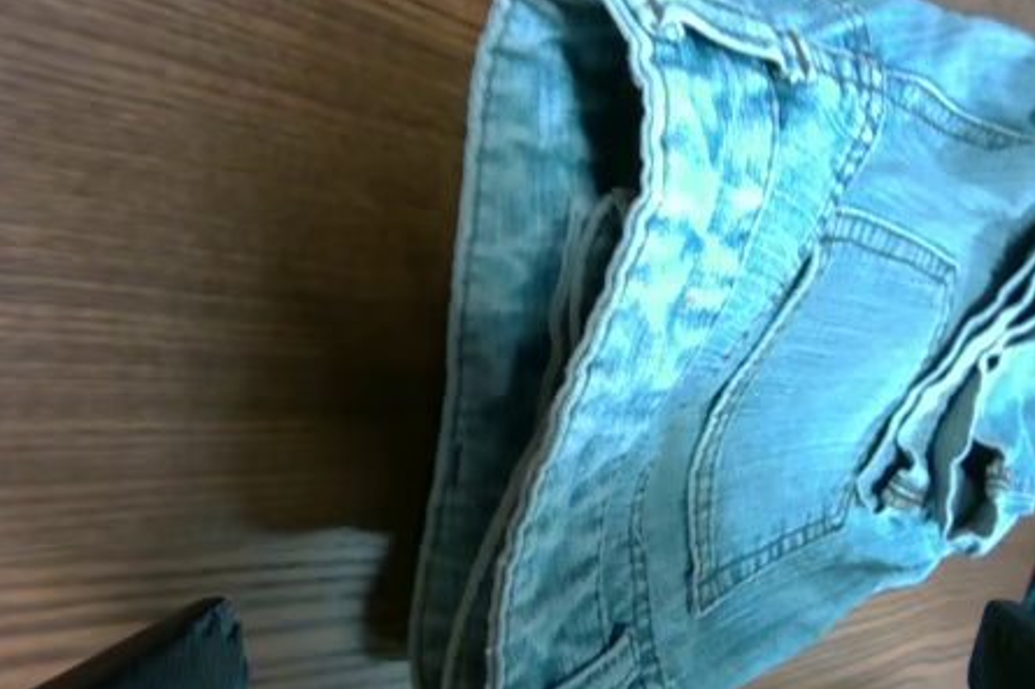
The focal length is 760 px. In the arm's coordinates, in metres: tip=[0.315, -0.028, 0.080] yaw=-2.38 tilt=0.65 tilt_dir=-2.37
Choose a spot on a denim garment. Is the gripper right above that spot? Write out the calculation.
Denim garment: at (882, 215)
Going straight down, the gripper lands at: (341, 361)
Offset right in the image ~ 0.159 m
Offset up in the image ~ 0.014 m
Image right, in the arm's axes = (cos(yaw), sin(yaw)) = (cos(-2.38), sin(-2.38)) = (-0.724, -0.690)
Image up, in the arm's axes = (-sin(yaw), cos(yaw)) = (0.690, -0.724)
Move = offset right * image right + offset up * image up = 0.159 * (-0.724, -0.690) + 0.014 * (0.690, -0.724) = (-0.105, -0.120) m
New position = tip + move = (0.315, -0.028) + (-0.105, -0.120) = (0.210, -0.148) m
Length of the move = sqrt((-0.105)**2 + (-0.120)**2) = 0.159 m
Lined up (within 0.02 m)? 0.159 >= 0.02, so no
